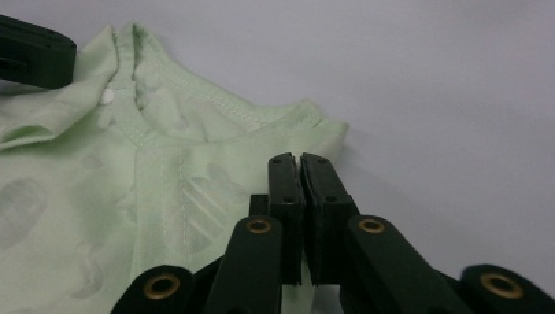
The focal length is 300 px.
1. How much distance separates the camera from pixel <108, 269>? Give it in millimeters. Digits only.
83
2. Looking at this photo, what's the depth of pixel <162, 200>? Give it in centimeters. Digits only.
9.2
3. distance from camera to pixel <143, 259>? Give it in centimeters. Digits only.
8.3
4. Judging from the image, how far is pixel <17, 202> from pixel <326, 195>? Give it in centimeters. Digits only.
9.8
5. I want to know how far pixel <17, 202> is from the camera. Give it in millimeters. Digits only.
93
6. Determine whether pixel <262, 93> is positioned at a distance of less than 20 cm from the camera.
yes
